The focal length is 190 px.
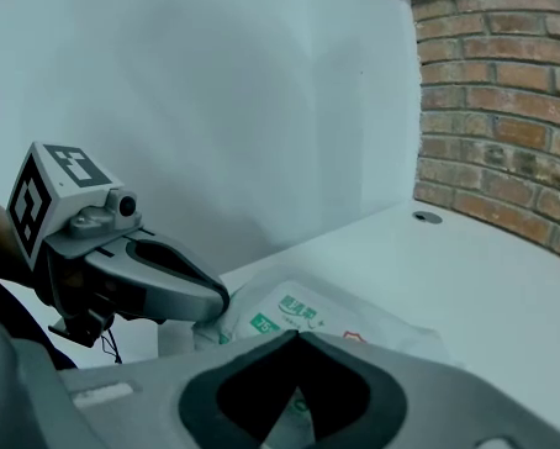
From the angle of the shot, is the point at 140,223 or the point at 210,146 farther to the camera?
the point at 210,146

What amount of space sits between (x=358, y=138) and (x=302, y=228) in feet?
0.762

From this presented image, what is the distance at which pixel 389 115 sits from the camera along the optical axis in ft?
1.130

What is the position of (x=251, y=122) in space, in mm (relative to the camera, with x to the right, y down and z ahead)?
(-53, -182, 317)

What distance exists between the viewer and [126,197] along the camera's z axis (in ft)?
0.465

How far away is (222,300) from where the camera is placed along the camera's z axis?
0.133 metres

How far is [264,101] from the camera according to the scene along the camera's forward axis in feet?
1.016

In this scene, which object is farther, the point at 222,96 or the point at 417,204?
the point at 417,204

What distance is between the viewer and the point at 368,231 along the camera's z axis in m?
0.332

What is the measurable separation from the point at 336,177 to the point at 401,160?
0.183 metres

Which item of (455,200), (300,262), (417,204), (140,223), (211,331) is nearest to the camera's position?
(211,331)

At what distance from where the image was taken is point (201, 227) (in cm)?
35.2

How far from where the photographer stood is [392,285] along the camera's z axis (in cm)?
20.3

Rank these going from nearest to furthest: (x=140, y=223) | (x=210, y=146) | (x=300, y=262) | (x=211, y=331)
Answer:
(x=211, y=331) → (x=140, y=223) → (x=300, y=262) → (x=210, y=146)

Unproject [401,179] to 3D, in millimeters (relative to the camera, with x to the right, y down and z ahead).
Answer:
(309, -122, 422)

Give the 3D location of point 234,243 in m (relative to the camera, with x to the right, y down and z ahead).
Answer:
(-0.094, 0.039, 0.385)

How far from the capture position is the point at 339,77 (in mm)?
315

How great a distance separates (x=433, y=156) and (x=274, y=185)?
0.402 meters

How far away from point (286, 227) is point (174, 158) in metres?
0.258

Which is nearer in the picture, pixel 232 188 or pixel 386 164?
pixel 232 188

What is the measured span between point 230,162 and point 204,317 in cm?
27.6

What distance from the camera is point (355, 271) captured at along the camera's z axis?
23.8 cm

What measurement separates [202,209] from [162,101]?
0.198 metres
